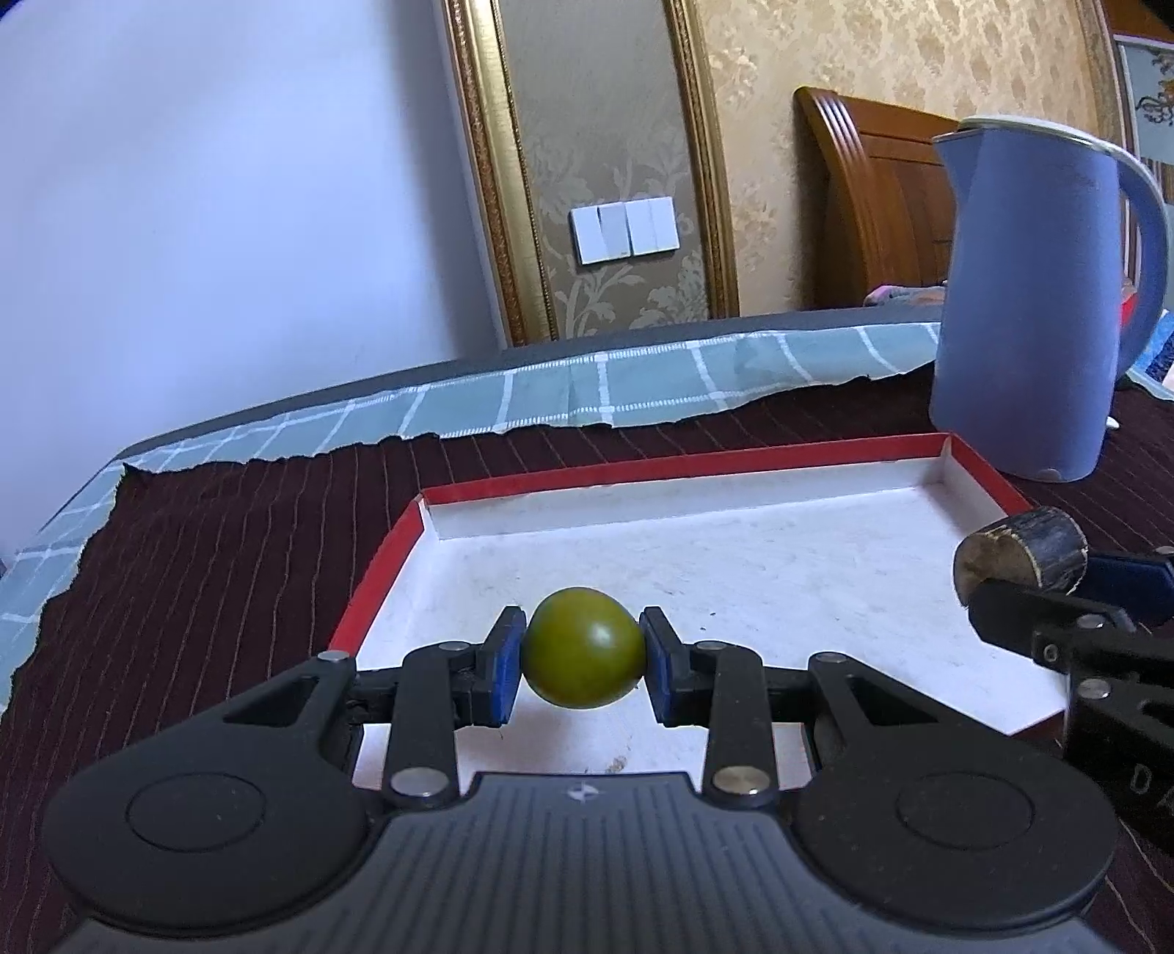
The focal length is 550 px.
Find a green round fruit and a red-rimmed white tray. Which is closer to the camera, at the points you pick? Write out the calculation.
Green round fruit: at (580, 643), depth: about 12.9 cm
Red-rimmed white tray: at (789, 555), depth: about 25.8 cm
Comparison: 12.9 < 25.8
Closer to the camera: green round fruit
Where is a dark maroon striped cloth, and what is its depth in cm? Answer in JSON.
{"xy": [218, 574], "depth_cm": 31.8}
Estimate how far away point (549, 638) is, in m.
0.13
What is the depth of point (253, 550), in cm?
33.6
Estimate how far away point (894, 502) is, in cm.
27.5
